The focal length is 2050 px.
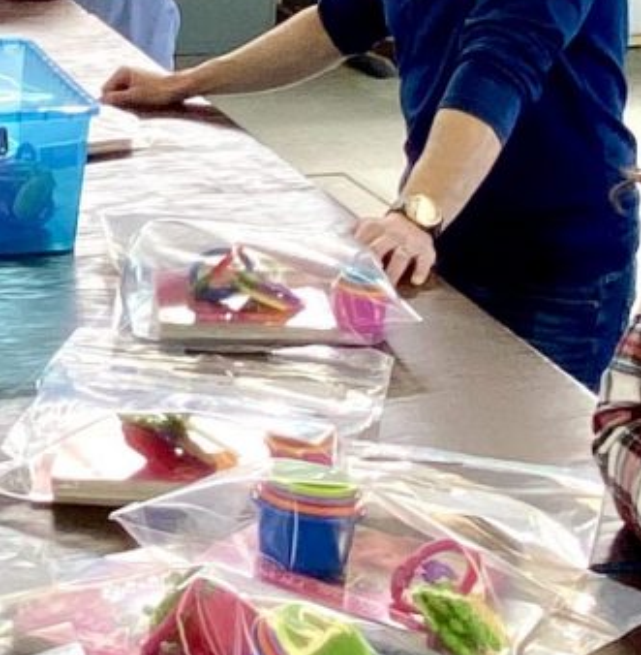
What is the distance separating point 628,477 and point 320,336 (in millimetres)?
515

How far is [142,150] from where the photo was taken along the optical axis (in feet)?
8.90

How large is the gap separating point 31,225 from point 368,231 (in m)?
0.37

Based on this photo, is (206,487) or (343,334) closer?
(206,487)

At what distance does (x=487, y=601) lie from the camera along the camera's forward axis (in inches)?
54.9

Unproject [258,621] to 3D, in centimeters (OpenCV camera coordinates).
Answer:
(-4, 19, 131)

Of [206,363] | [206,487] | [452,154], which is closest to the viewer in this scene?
[206,487]

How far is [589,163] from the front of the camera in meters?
2.62

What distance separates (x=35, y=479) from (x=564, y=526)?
0.42 m

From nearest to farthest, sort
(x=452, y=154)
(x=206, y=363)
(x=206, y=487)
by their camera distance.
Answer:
(x=206, y=487), (x=206, y=363), (x=452, y=154)

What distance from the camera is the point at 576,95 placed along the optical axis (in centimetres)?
259

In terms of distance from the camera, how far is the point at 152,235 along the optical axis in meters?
2.18

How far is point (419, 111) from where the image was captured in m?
2.75

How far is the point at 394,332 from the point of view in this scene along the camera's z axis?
205 centimetres

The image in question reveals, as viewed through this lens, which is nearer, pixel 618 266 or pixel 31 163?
pixel 31 163

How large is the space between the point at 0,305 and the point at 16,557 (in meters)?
0.63

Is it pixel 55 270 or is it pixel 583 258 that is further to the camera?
pixel 583 258

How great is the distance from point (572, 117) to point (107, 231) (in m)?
0.65

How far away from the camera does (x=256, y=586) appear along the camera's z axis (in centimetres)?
137

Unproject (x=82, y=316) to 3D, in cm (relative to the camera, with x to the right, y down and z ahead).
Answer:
(-24, -1, 207)

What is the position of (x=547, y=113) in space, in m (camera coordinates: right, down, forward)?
(0.29, -0.27, 2.58)

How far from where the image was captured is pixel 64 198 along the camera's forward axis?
2251mm

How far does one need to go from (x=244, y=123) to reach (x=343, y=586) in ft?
16.3
